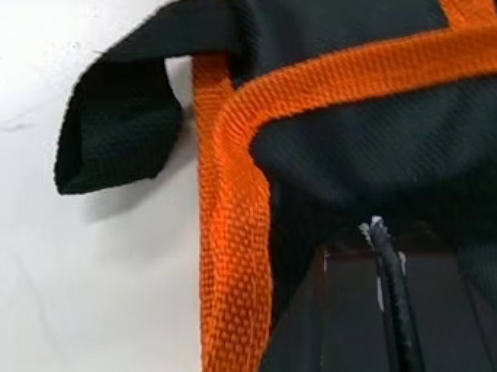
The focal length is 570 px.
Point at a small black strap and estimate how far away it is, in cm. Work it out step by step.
Position in the image: (122, 121)
Endpoints: (96, 61), (182, 119)
Size in the image = sqrt((182 - 96)^2 + (119 - 61)^2) = 104 px
Actual size ≈ 2.1 cm
Distance = focal length * actual size / size in the image = 570 * 2.1 / 104 = 11.5 cm
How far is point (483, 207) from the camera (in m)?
0.100
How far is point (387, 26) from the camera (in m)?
0.118
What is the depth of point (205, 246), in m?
0.110
